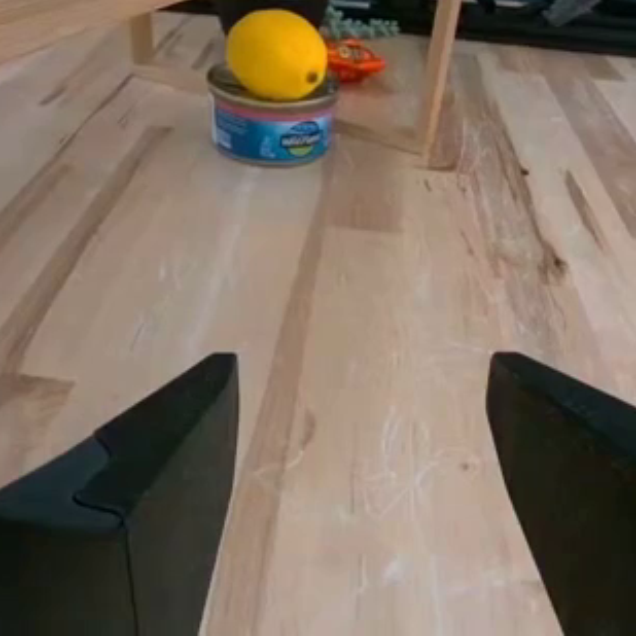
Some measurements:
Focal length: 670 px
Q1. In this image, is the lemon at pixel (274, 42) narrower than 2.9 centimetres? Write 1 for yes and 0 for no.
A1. 0

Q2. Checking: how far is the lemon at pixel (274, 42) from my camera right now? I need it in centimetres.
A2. 38.4

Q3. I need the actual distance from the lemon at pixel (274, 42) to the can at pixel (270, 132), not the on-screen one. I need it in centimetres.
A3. 5.3

